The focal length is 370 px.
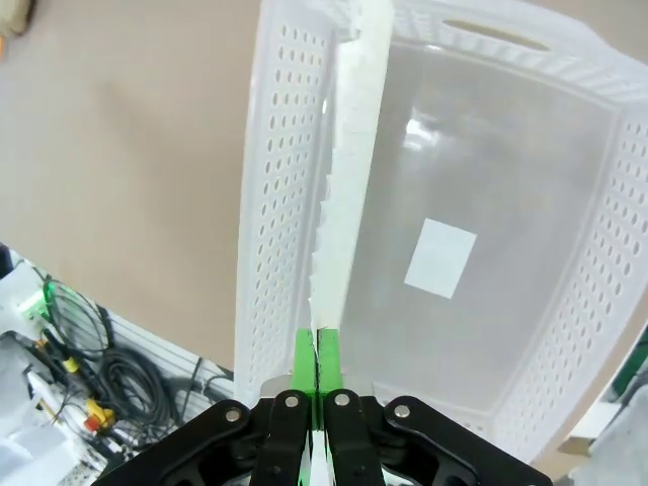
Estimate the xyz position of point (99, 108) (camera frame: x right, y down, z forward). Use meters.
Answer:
(-0.213, -0.135, 0.284)

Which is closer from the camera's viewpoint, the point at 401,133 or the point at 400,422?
the point at 400,422

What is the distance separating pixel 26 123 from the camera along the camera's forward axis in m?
0.331

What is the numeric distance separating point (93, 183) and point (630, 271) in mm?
439

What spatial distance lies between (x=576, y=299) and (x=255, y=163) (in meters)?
0.207

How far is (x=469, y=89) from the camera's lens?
19.2cm

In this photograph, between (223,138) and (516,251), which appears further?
(223,138)

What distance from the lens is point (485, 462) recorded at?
0.224 feet

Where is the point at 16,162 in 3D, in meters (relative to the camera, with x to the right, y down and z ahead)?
(-0.423, -0.122, 0.365)

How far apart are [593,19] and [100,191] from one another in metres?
0.435

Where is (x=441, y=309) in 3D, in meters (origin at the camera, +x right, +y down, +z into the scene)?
(0.083, 0.041, 0.251)

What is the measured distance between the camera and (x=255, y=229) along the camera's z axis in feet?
0.632

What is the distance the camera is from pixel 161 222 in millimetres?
307

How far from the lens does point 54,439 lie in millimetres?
668

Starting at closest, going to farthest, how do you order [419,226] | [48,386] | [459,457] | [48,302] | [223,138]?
1. [459,457]
2. [419,226]
3. [223,138]
4. [48,302]
5. [48,386]

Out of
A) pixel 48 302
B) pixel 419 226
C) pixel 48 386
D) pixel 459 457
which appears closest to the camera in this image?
pixel 459 457

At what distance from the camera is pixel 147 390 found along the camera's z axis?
2.154ft

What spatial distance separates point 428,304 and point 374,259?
51 millimetres

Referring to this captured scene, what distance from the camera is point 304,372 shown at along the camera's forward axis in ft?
0.384

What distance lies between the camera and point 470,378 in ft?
0.867

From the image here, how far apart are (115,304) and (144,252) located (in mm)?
106

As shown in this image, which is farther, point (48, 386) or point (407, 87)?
point (48, 386)

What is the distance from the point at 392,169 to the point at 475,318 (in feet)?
0.394
